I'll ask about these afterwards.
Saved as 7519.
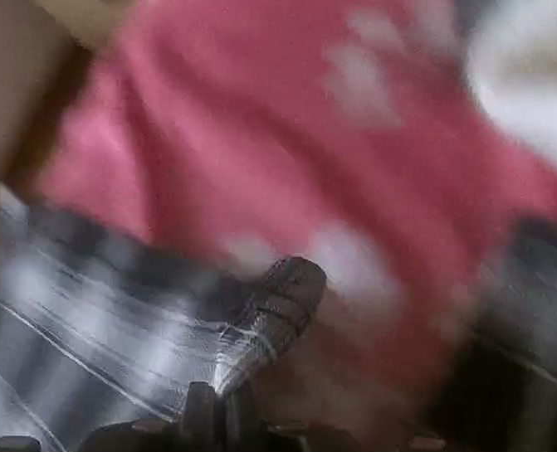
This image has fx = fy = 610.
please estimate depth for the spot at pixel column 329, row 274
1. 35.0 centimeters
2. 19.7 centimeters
2

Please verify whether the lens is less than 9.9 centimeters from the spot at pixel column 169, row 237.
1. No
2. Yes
1

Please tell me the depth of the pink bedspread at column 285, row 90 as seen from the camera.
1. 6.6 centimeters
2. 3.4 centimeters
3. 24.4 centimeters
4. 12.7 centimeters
3

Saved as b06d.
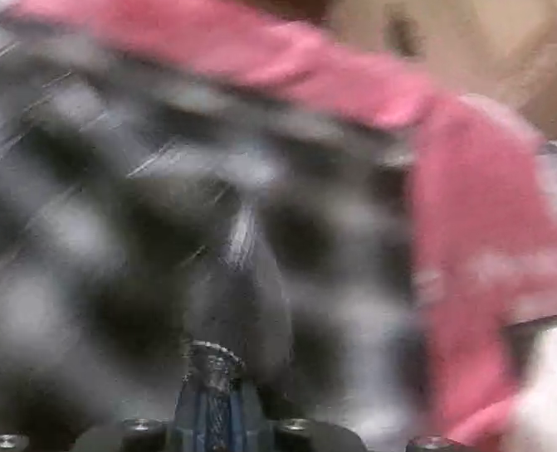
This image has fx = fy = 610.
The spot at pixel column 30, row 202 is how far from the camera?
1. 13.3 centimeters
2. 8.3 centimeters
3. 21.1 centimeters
3

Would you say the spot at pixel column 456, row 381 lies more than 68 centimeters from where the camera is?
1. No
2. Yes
1

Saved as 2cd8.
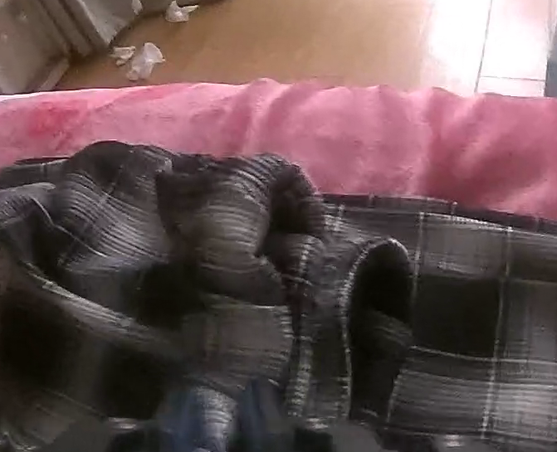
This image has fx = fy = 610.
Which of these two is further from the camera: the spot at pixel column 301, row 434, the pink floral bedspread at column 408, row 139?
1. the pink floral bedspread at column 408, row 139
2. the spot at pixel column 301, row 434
1

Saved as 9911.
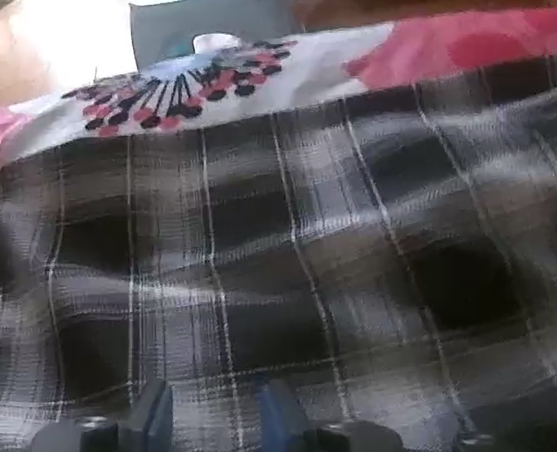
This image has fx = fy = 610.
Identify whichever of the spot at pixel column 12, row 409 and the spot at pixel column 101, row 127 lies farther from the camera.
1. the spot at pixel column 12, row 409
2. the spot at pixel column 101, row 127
2

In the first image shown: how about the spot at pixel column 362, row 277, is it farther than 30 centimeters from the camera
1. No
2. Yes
1

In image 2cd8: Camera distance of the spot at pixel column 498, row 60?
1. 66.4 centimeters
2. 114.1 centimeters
2

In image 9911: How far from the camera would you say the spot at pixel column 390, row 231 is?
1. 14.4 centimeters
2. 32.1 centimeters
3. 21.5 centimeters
3

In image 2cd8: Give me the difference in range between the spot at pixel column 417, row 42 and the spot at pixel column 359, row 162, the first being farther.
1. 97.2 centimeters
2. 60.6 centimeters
1

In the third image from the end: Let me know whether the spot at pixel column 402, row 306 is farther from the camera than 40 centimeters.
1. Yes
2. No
2

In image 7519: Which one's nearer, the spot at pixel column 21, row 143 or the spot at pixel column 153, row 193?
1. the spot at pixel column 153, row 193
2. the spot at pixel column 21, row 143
1

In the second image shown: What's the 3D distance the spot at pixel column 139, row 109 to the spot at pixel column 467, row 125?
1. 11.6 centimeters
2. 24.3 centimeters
2

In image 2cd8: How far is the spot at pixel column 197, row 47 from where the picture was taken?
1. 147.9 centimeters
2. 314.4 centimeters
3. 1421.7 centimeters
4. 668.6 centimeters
1

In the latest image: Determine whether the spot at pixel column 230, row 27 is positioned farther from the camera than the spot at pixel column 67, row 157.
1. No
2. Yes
2

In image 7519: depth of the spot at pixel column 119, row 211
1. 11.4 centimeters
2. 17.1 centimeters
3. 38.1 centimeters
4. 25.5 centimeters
4

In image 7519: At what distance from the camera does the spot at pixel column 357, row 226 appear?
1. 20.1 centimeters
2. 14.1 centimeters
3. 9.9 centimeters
1

